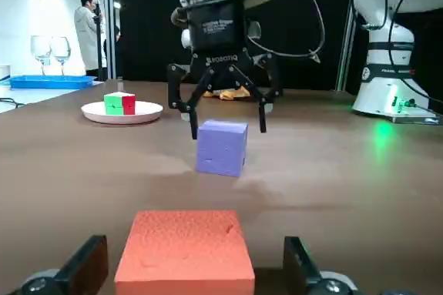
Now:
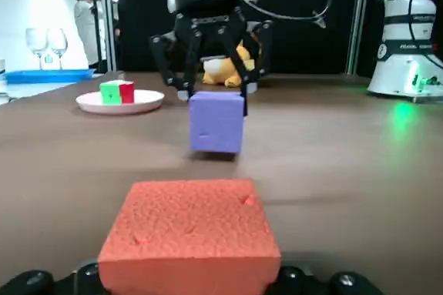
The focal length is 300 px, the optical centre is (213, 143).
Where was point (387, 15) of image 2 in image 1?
[370, 40]
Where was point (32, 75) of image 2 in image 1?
[35, 80]
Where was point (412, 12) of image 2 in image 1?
[392, 40]
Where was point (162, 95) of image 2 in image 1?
[160, 108]
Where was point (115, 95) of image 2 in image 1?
[118, 106]
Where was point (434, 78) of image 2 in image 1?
[412, 100]
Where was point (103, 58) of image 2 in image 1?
[103, 65]
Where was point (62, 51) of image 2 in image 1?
[64, 59]
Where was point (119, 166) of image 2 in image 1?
[124, 173]
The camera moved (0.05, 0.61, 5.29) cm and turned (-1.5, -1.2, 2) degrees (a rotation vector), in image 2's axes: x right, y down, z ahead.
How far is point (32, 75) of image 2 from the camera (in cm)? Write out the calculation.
Match in image 1: (35, 80)
Lens distortion: small
Without the rotation = (35, 80) rotated by (1.5, 1.2, -2) degrees = (40, 79)
Shift in x = 40 - 32 = 8 px, too small to triangulate
Estimated depth ≈ 111.2 cm
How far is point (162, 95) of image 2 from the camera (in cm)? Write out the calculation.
Match in image 1: (160, 108)
Lens distortion: small
Without the rotation = (160, 108) rotated by (1.5, 1.2, -2) degrees = (165, 102)
Shift in y = 102 - 95 = 7 px, too small to triangulate
Estimated depth ≈ 66.8 cm
